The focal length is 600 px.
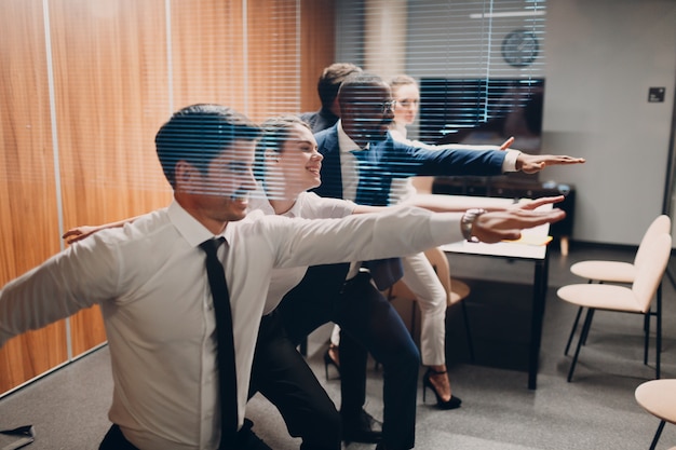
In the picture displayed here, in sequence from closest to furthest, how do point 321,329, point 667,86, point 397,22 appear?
1. point 397,22
2. point 321,329
3. point 667,86

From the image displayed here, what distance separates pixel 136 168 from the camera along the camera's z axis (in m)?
2.96

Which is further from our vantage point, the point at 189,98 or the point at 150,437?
the point at 189,98

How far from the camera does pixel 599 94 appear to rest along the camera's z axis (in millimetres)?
5488

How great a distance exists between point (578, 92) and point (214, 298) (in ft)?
16.9

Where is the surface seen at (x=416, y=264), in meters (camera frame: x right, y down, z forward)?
(0.34, 0.17, 2.60)

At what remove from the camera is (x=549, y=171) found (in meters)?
5.77

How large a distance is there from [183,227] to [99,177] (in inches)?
77.3

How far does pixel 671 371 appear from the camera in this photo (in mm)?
3002

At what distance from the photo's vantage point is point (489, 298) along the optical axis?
13.8ft

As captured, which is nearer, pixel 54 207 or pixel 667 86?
pixel 54 207

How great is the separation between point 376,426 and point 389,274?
696 millimetres

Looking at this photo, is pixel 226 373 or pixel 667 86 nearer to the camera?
pixel 226 373

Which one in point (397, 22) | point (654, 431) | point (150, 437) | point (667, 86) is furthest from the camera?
point (667, 86)

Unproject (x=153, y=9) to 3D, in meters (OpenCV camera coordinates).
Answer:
(-0.86, -1.01, 2.78)

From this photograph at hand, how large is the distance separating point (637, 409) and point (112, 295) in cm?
234

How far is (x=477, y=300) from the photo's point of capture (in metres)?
4.16

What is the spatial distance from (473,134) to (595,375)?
304cm

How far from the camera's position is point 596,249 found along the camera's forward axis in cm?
574

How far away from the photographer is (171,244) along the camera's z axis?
1260 mm

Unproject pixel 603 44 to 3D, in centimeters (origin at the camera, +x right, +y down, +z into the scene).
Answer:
(238, -162, 536)

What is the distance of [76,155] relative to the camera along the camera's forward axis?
2.83m

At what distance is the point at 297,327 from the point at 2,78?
1.55 metres
